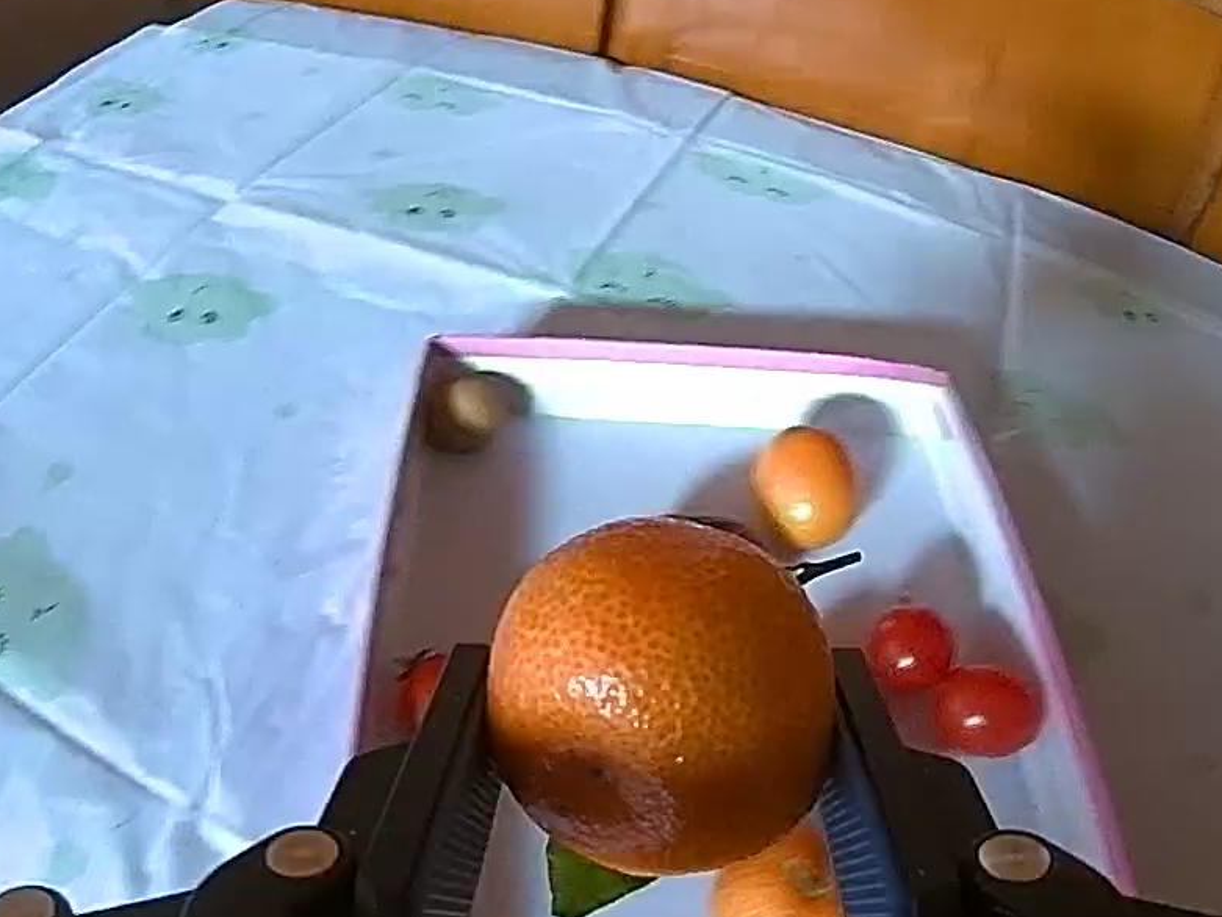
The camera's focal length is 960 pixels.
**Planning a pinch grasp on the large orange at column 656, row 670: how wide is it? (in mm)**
Approximately 37 mm

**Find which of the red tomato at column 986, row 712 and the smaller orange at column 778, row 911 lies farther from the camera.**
The red tomato

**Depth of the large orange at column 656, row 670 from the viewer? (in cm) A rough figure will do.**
Approximately 9 cm

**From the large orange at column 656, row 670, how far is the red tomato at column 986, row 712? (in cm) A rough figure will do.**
Approximately 18 cm

